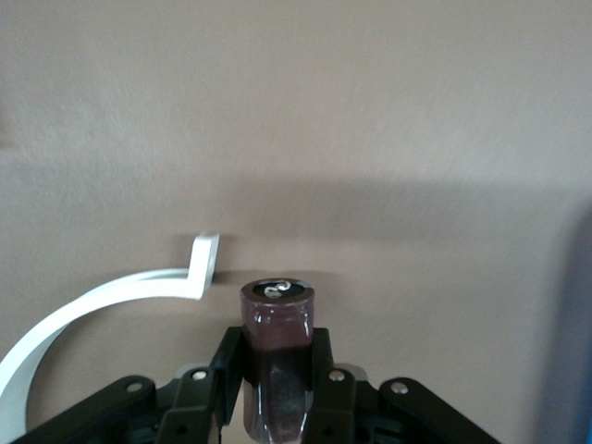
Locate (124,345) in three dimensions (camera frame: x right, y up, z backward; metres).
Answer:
(-0.086, -0.059, -0.175)

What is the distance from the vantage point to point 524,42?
0.582ft

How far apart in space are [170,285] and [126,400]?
0.053 m

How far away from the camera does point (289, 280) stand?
0.520 feet

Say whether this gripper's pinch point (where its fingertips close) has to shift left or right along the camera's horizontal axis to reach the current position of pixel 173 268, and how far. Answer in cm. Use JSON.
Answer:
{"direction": "left", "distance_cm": 5.0}

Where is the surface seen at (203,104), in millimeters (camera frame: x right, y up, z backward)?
(-44, 56, -165)

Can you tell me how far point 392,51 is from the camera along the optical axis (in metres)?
0.171

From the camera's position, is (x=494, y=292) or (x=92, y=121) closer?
(x=92, y=121)

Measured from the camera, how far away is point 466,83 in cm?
17.7

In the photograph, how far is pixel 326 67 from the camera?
0.553ft

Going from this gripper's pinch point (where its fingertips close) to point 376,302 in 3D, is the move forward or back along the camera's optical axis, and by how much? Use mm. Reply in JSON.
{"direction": "forward", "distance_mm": 22}

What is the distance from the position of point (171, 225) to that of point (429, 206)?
0.421 ft

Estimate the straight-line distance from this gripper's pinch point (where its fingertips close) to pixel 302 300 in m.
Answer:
0.044

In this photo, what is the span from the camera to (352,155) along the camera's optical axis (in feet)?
0.575

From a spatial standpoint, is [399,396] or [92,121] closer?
[399,396]

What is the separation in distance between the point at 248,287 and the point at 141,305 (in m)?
0.061

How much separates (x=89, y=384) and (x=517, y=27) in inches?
10.85

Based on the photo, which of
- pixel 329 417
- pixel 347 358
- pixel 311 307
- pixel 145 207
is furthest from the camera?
pixel 347 358

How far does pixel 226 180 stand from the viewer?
0.170 m

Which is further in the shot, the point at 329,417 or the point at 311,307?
the point at 311,307

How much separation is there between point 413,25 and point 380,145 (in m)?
0.059

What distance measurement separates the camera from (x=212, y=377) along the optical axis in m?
0.117

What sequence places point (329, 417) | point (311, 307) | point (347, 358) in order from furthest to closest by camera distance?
point (347, 358)
point (311, 307)
point (329, 417)

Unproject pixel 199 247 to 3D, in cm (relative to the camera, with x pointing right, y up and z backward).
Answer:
(-4.2, -0.9, -14.9)

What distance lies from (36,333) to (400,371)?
173 millimetres

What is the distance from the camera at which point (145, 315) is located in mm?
174

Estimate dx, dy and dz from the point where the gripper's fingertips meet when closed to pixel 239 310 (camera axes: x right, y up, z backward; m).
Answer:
(-0.020, 0.020, -0.015)
